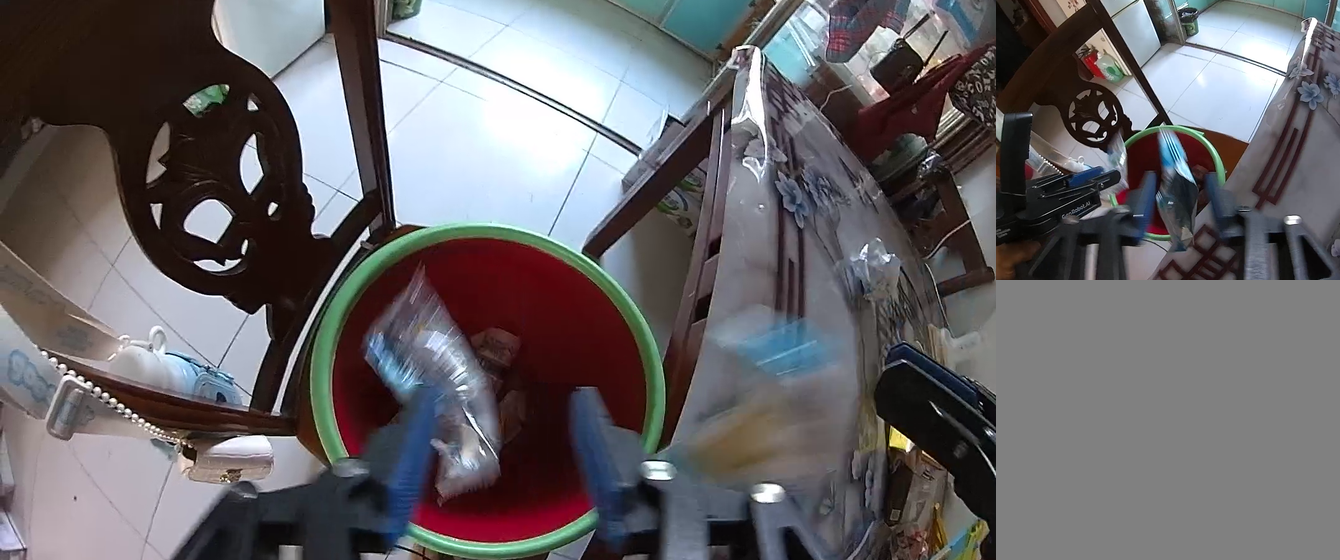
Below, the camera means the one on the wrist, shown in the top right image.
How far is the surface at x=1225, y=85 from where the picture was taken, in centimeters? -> 119.7 cm from the camera.
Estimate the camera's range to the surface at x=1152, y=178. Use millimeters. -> Estimated at 115 mm.
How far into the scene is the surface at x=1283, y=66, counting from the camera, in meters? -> I'd estimate 1.111 m.
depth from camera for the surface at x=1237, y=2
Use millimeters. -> Looks like 1782 mm.
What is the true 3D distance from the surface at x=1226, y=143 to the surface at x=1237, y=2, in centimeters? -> Somewhere around 251.5 cm.
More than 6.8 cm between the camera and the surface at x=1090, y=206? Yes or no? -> yes
